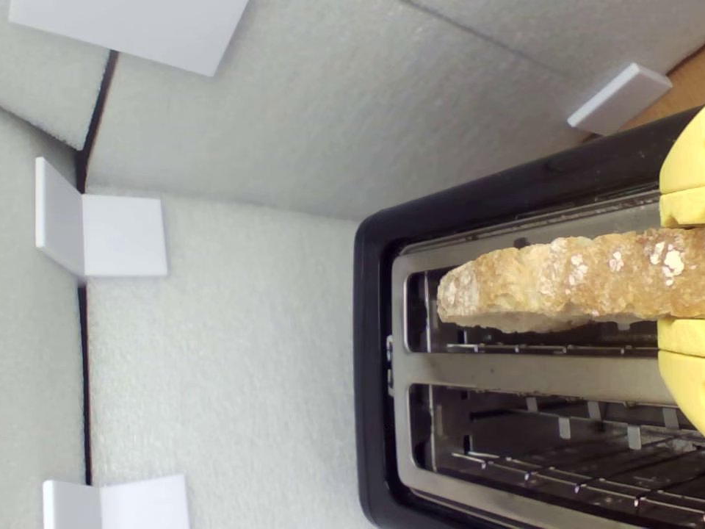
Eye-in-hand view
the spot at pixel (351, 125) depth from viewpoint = 0.524 m.
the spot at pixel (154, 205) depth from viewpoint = 0.531 m.
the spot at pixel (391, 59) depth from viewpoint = 0.466 m.
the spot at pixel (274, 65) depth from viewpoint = 0.439 m.
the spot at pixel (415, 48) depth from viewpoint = 0.462 m.
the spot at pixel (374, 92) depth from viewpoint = 0.493 m.
